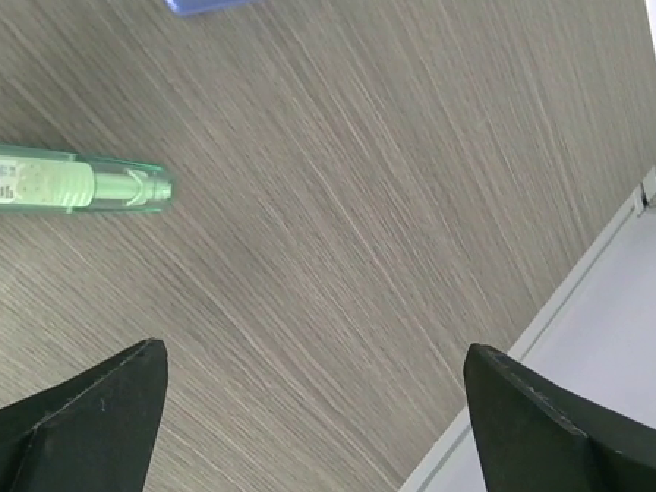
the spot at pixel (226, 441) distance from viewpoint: 32.1 cm
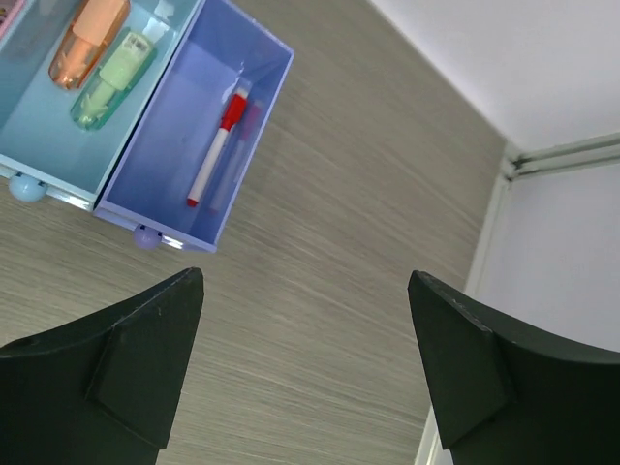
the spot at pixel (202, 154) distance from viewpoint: 31.9 cm
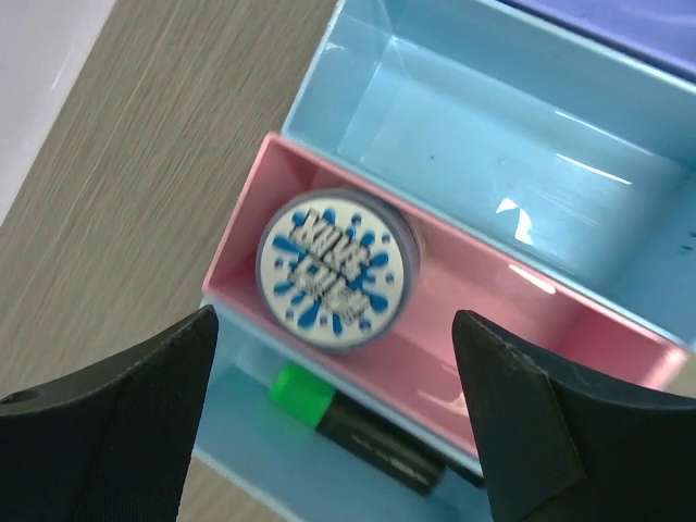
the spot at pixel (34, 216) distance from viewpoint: 29.4 cm
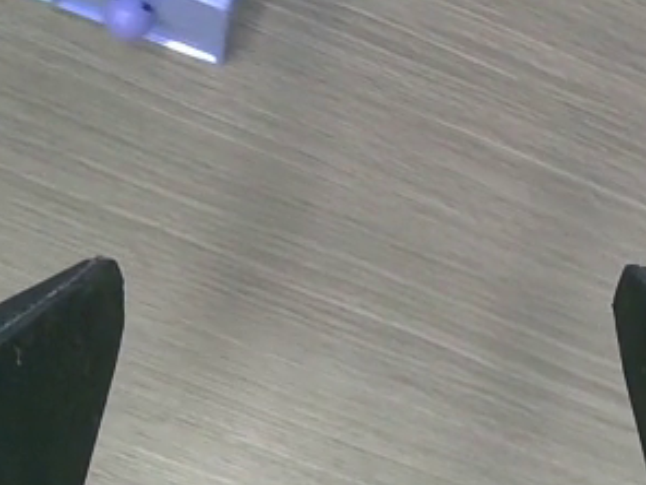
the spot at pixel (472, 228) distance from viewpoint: 37.0 cm
